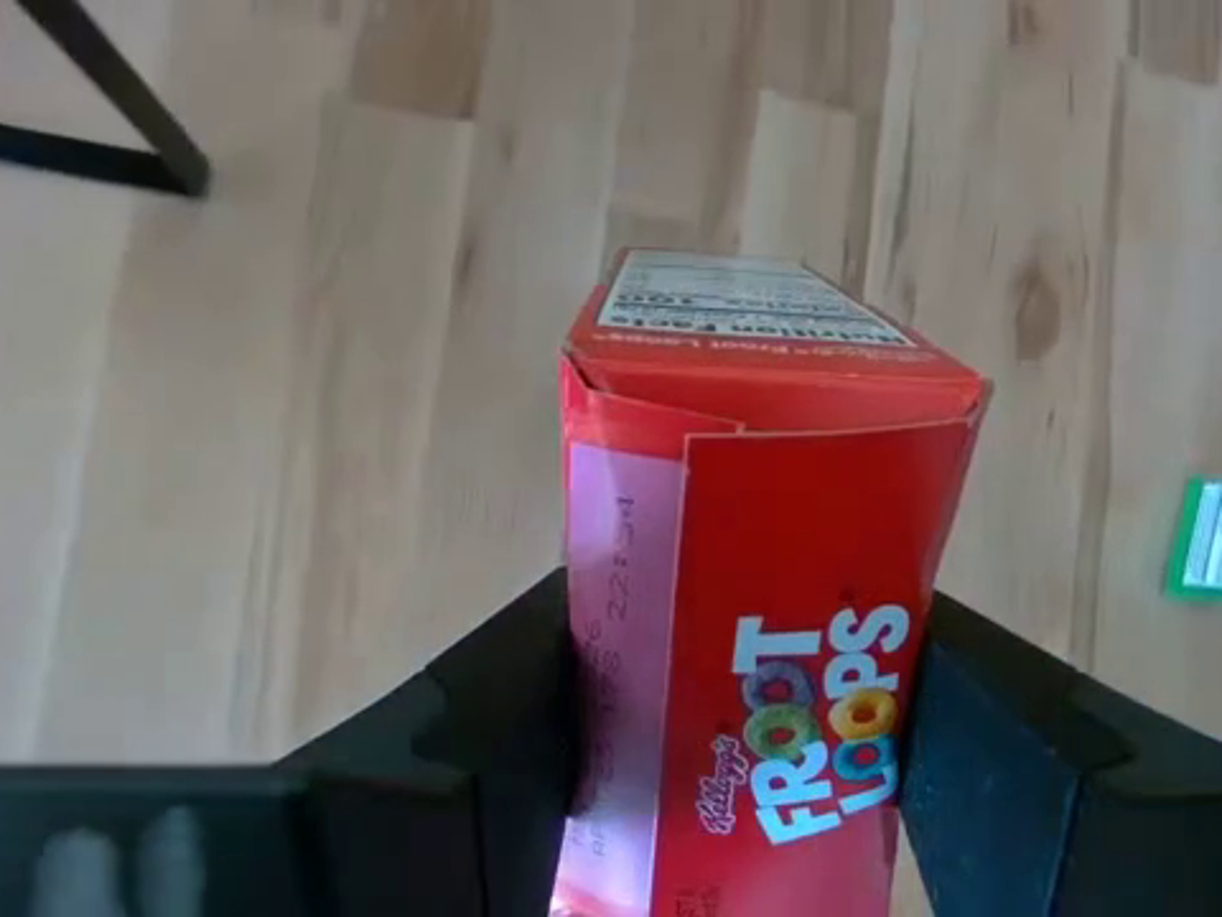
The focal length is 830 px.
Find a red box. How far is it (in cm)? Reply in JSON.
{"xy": [770, 416], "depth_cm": 7.4}
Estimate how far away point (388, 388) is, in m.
0.25
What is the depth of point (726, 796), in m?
0.09
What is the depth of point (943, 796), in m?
0.08
